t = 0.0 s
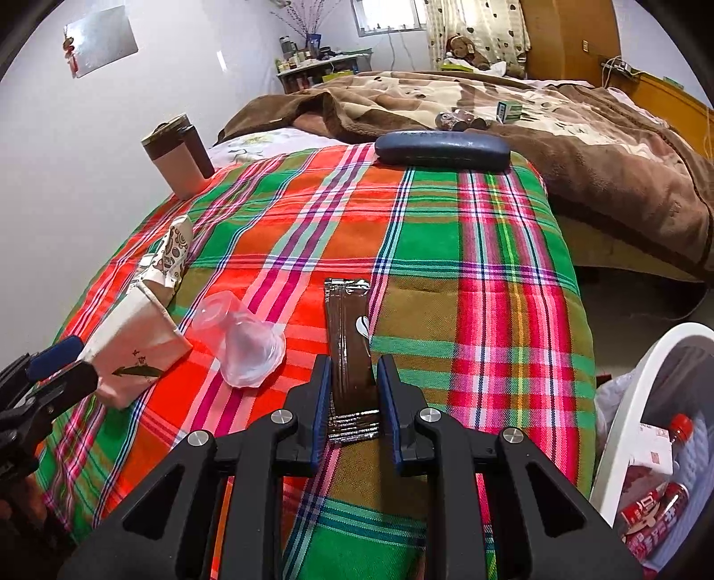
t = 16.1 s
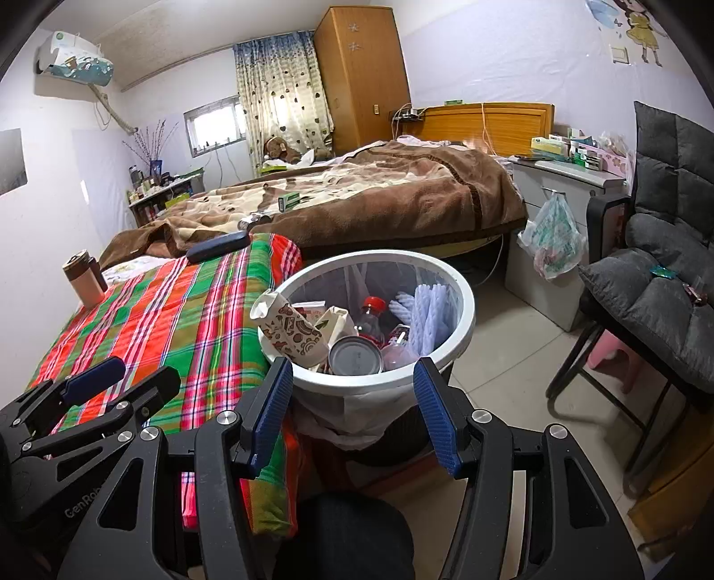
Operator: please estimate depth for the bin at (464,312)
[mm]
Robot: approximately 252 mm
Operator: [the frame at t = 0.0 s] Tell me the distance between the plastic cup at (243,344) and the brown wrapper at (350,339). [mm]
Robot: approximately 58 mm
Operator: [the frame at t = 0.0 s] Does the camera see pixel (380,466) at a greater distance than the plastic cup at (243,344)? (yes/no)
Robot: no
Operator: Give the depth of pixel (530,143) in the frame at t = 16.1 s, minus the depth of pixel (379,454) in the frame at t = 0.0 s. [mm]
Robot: 833 mm
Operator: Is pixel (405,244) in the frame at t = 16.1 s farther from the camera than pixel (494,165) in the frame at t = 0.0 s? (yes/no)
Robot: yes
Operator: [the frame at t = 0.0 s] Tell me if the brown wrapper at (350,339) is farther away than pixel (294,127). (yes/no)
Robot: no
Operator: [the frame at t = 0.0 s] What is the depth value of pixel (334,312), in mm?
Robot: approximately 137 mm
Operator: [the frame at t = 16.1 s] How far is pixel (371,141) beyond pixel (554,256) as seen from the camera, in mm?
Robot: approximately 1294 mm
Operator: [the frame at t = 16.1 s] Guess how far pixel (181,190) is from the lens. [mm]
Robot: approximately 2083 mm
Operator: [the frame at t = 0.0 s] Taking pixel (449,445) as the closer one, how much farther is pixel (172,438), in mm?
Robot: approximately 56 mm
